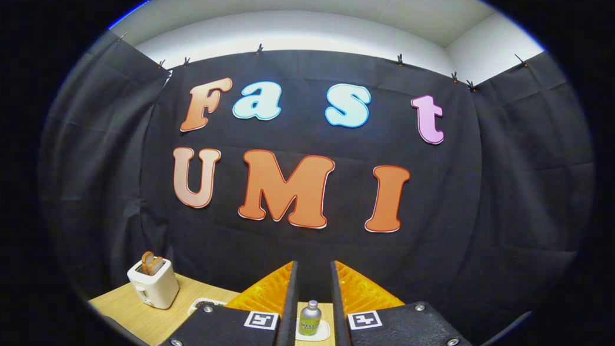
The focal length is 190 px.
The small metal bottle near (x=310, y=318) sits 37.9 cm from the camera.
Taking depth into account, the small metal bottle near (x=310, y=318) and the spot at pixel (x=353, y=137) are 73.6 cm apart.
The distance separating the spot at pixel (x=223, y=277) and the spot at pixel (x=301, y=208) is roughly 57.9 cm.
